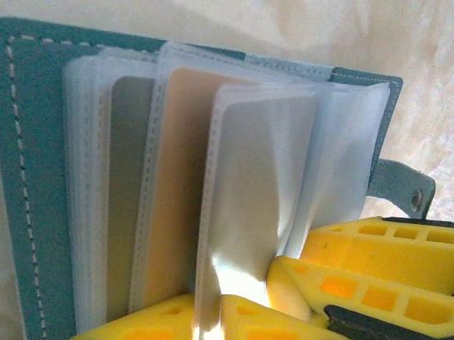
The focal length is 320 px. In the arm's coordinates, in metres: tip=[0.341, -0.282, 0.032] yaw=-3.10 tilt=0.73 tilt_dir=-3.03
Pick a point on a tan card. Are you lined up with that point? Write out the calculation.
Tan card: at (178, 183)
Spot straight below the gripper: (207, 308)
Gap right in the image ≈ -0.006 m
Gap up in the image ≈ 0.040 m
Image right, in the arm's axes = (cos(yaw), sin(yaw)) = (cos(-3.10), sin(-3.10)) = (-0.999, -0.042)
Image up, in the arm's axes = (-sin(yaw), cos(yaw)) = (0.042, -0.999)
Move = gap right × image right + gap up × image up = -0.006 × (-0.999, -0.042) + 0.040 × (0.042, -0.999) = (0.008, -0.040) m
Goal = tip + move = (0.341, -0.282) + (0.008, -0.040) = (0.349, -0.322) m
Length of the move = √(0.008² + (-0.040)²) = 0.041 m
Lined up (within 0.02 m)? 0.041 ≥ 0.02, so no
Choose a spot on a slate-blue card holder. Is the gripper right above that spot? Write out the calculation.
Slate-blue card holder: at (27, 159)
Spot straight below the gripper: (207, 308)
Gap right in the image ≈ -0.037 m
Gap up in the image ≈ 0.051 m
Image right, in the arm's axes = (cos(yaw), sin(yaw)) = (cos(-3.10), sin(-3.10)) = (-0.999, -0.042)
Image up, in the arm's axes = (-sin(yaw), cos(yaw)) = (0.042, -0.999)
Move = gap right × image right + gap up × image up = -0.037 × (-0.999, -0.042) + 0.051 × (0.042, -0.999) = (0.039, -0.049) m
Goal = tip + move = (0.341, -0.282) + (0.039, -0.049) = (0.380, -0.331) m
Length of the move = √(0.039² + (-0.049)²) = 0.063 m
Lined up (within 0.02 m)? 0.063 ≥ 0.02, so no
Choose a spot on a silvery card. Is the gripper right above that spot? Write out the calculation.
Silvery card: at (127, 183)
Spot straight below the gripper: (207, 308)
Gap right in the image ≈ -0.019 m
Gap up in the image ≈ 0.043 m
Image right, in the arm's axes = (cos(yaw), sin(yaw)) = (cos(-3.10), sin(-3.10)) = (-0.999, -0.042)
Image up, in the arm's axes = (-sin(yaw), cos(yaw)) = (0.042, -0.999)
Move = gap right × image right + gap up × image up = -0.019 × (-0.999, -0.042) + 0.043 × (0.042, -0.999) = (0.021, -0.042) m
Goal = tip + move = (0.341, -0.282) + (0.021, -0.042) = (0.362, -0.324) m
Length of the move = √(0.021² + (-0.042)²) = 0.047 m
Lined up (within 0.02 m)? 0.047 ≥ 0.02, so no
